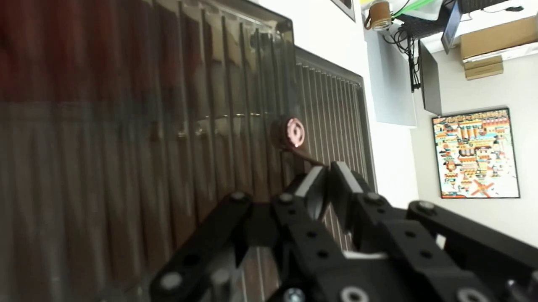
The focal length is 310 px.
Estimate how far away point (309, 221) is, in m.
0.111
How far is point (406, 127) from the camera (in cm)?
219.3
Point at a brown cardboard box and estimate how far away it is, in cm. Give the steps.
Position in the image: (514, 34)
Endpoints: (496, 26), (502, 49)
Span in the image = sqrt((502 - 496)^2 + (49 - 26)^2) = 24 px
True span ≈ 15.3 cm
Distance from the camera = focal length * true span / span in the image = 310 * 15.3 / 24 = 197.6 cm
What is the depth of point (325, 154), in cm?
25.4
